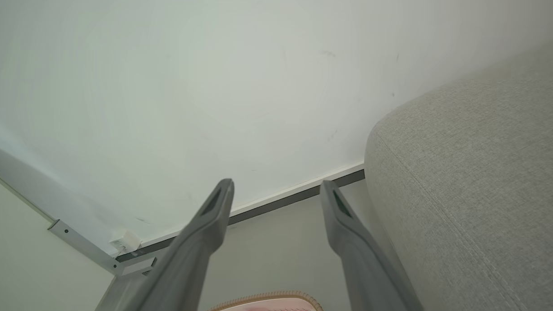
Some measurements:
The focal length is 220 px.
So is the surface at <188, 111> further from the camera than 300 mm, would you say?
yes
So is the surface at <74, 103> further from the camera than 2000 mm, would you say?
no
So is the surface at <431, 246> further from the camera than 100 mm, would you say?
yes
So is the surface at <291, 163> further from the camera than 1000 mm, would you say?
no
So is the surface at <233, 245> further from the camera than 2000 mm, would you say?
no
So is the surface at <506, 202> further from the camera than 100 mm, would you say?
yes
